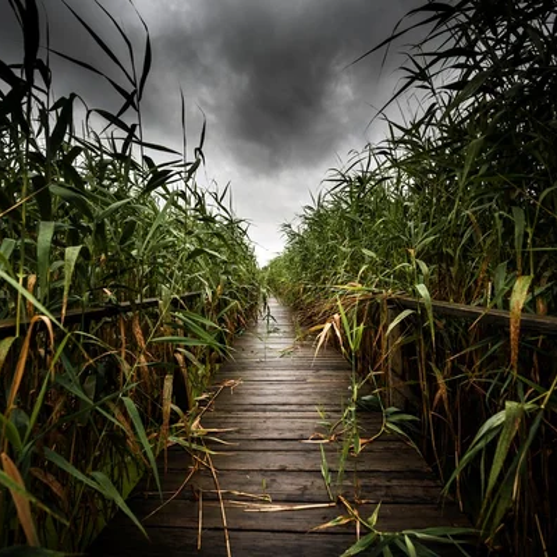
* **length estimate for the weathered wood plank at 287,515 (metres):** 1.15
